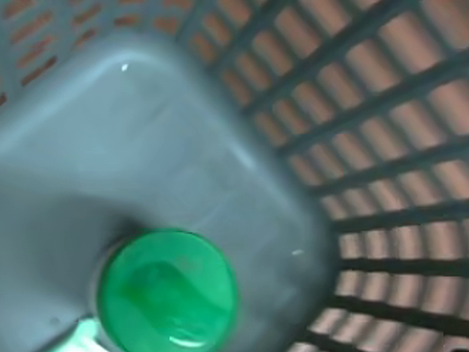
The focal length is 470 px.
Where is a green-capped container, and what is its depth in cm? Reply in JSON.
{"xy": [167, 299], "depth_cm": 17.7}
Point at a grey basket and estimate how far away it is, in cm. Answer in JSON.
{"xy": [455, 127], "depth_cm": 20.6}
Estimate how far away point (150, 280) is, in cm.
17.5
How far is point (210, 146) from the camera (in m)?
0.32
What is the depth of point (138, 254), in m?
0.17
